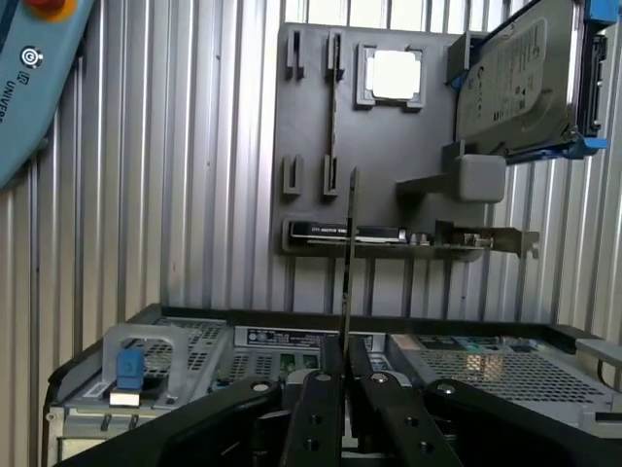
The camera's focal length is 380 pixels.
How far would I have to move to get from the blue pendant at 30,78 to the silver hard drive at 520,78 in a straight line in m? My estimate is 0.380m.
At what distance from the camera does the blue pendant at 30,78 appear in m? 0.308m from the camera.
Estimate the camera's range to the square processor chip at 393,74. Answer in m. 0.348m, roughly.
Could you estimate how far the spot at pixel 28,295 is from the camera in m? It's roughly 0.355m from the lens.
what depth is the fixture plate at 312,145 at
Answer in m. Roughly 0.360m.
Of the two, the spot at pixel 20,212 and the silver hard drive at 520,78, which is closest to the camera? The silver hard drive at 520,78, by the look of it.
